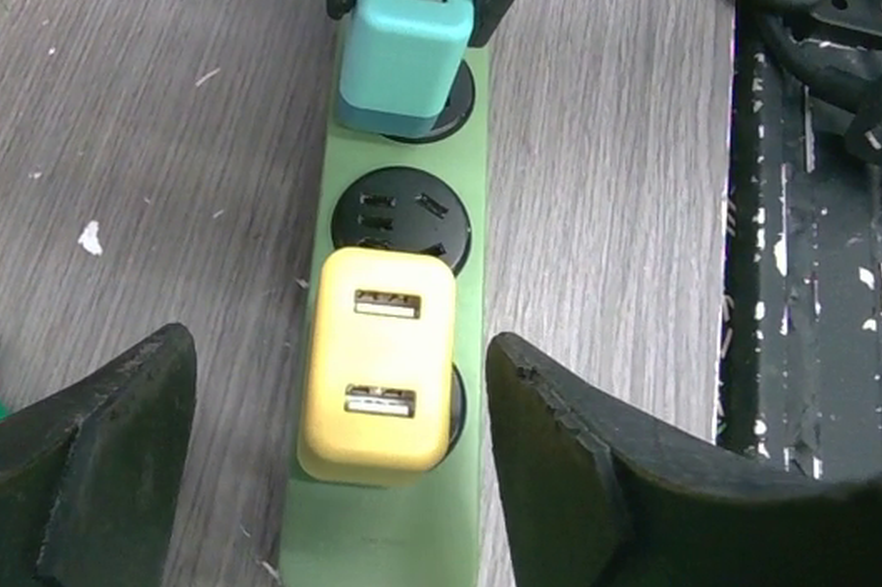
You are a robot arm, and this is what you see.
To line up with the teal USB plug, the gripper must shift right.
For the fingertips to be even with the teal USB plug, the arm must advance 6 centimetres.
